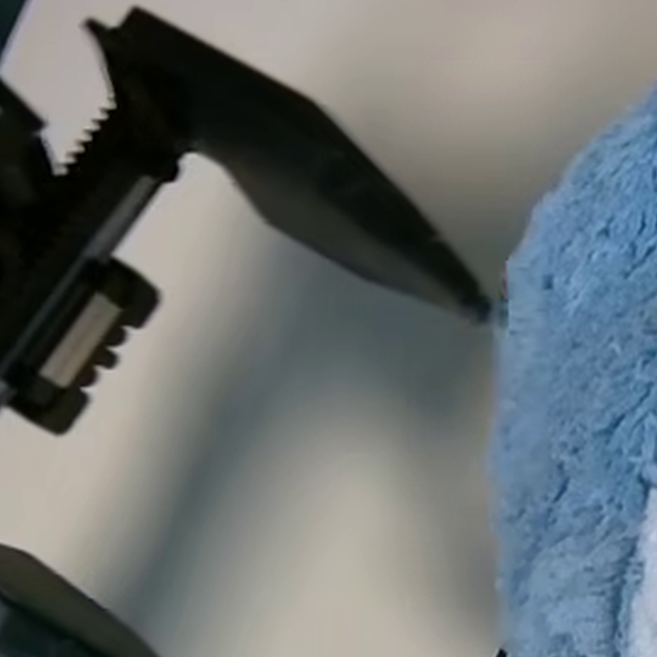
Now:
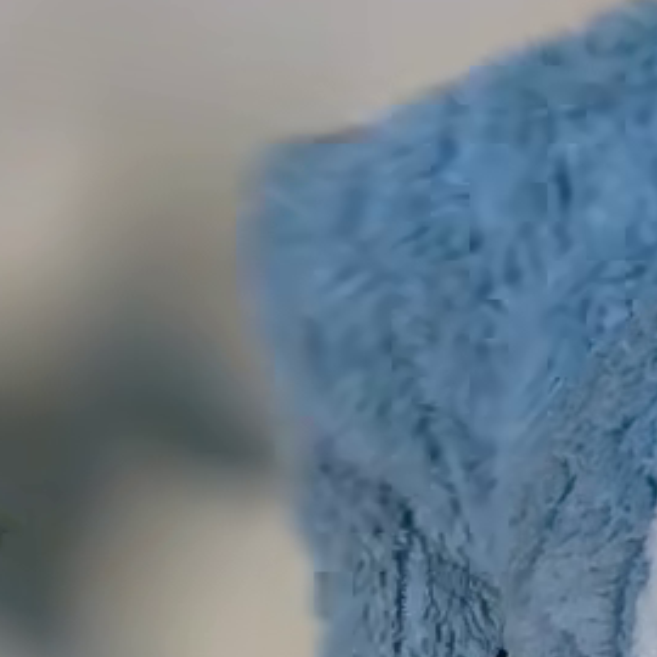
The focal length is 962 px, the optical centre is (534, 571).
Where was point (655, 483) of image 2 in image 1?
moved
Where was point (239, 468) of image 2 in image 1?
out of view
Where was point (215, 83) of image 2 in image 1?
out of view
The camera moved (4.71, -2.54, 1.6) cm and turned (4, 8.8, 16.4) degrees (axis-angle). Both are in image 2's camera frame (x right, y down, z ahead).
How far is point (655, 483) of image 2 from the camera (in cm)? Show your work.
In image 1: it moved, so can't triangulate
Estimated depth ~ 8.9 cm
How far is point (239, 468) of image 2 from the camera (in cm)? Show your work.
In image 1: out of view, so can't triangulate
Estimated depth ~ 19.9 cm
